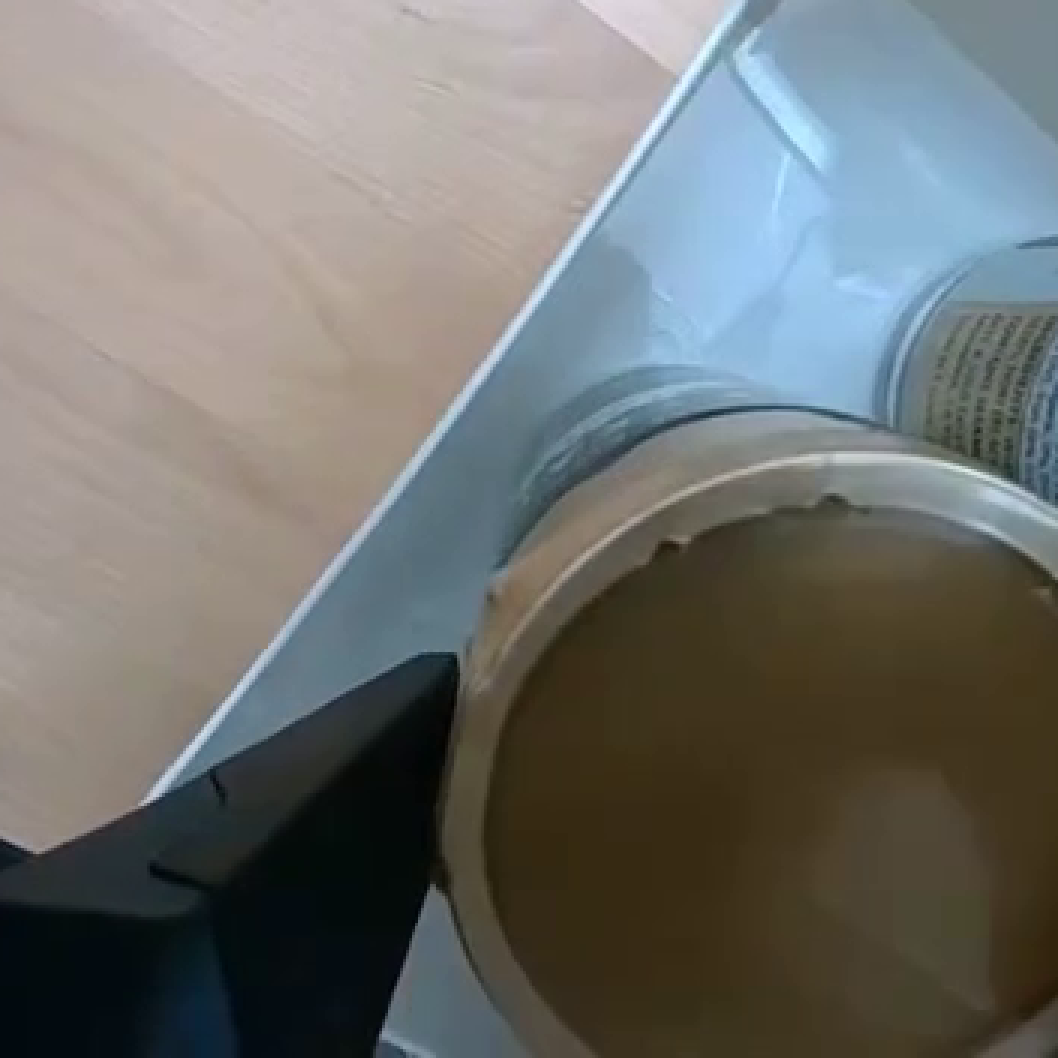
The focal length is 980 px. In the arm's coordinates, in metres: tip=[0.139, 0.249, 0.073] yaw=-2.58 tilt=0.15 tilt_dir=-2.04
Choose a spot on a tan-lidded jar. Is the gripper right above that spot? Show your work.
Tan-lidded jar: at (819, 770)
Going straight down, the gripper lands at: (753, 684)
Gap right in the picture ≈ -0.002 m
Gap up in the picture ≈ 0.007 m (measured in the arm's xy plane; from this camera angle, the point appears below the landing spot)
Picture right, in the arm's axes = (cos(yaw), sin(yaw)) = (cos(-2.58), sin(-2.58)) = (-0.846, -0.533)
Picture up, in the arm's axes = (-sin(yaw), cos(yaw)) = (0.533, -0.846)
Move = gap right × picture right + gap up × picture up = -0.002 × (-0.846, -0.533) + 0.007 × (0.533, -0.846) = (0.005, -0.005) m
Target = tip + move = (0.139, 0.249) + (0.005, -0.005) = (0.144, 0.244) m
Length of the move = √(0.005² + (-0.005)²) = 0.007 m
Lined up (within 0.02 m)? 0.007 < 0.02, so yes
